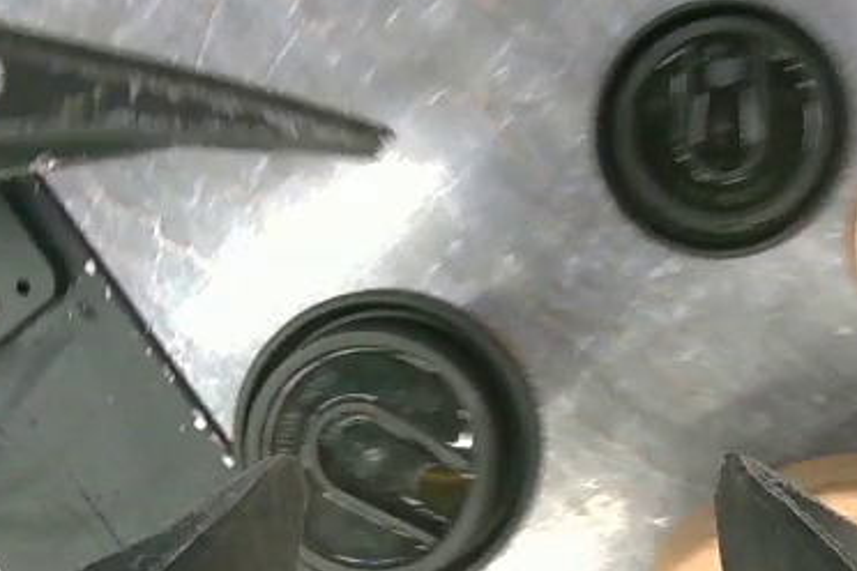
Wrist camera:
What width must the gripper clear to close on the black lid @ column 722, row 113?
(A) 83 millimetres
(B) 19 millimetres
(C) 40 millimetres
(A)

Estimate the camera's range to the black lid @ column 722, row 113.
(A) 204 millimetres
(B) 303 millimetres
(B)

